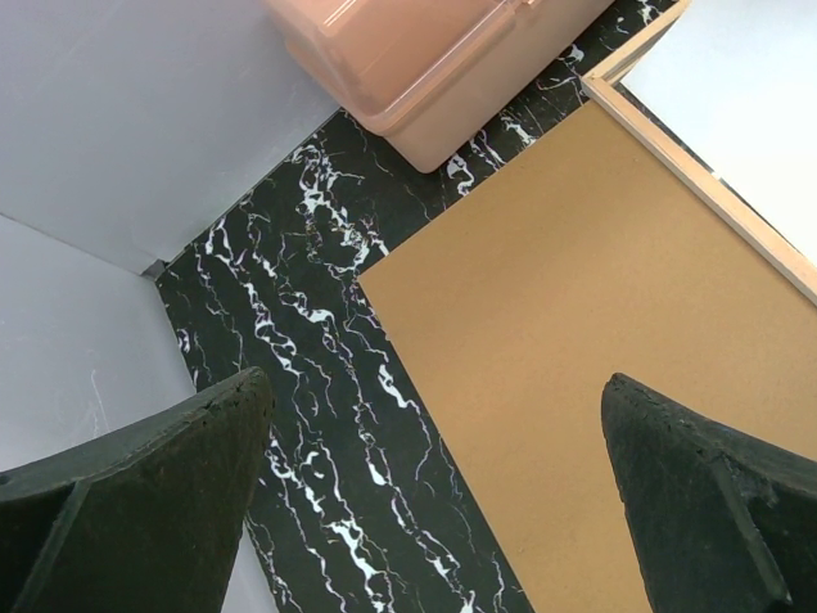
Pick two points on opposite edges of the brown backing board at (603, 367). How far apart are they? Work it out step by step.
Real span ≈ 30.2 cm
Opposite edges: (451, 451), (777, 272)
Span in pixels = √((777 − 451)² + (451 − 272)²) = 372 px
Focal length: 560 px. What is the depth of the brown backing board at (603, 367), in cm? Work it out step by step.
Depth = focal length × real span / span in pixels = 560 × 30.2 / 372 = 45.5 cm
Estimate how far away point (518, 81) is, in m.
0.574
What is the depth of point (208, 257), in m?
0.715
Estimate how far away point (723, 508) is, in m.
0.086
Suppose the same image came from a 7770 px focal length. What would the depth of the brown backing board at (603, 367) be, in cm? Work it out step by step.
Depth = focal length × real span / span in pixels = 7770 × 30.2 / 372 = 630.8 cm
